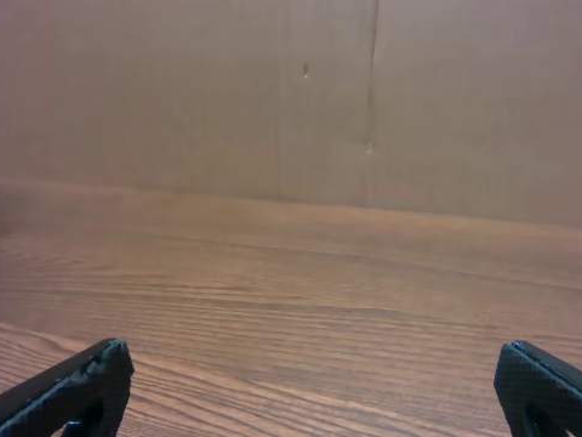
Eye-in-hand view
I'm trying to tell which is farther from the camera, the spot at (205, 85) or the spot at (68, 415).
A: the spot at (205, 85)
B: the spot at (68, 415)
A: the spot at (205, 85)
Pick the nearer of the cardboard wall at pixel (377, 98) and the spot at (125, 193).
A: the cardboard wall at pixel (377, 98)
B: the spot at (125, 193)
A: the cardboard wall at pixel (377, 98)
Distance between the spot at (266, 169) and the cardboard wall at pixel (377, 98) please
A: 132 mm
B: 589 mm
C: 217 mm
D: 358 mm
C: 217 mm
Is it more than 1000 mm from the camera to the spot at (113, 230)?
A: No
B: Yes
A: No
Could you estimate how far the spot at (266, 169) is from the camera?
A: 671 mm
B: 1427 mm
A: 671 mm
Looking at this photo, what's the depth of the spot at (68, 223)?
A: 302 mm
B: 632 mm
B: 632 mm
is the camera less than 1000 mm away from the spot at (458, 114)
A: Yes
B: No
A: Yes
